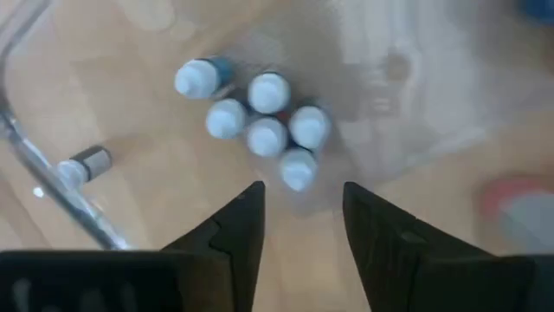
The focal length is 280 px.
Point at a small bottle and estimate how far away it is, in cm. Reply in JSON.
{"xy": [204, 74], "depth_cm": 12.6}
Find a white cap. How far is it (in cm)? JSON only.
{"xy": [268, 87], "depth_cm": 12.4}
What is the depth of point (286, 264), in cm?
21.1
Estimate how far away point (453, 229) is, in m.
0.187
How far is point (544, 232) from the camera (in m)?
0.140
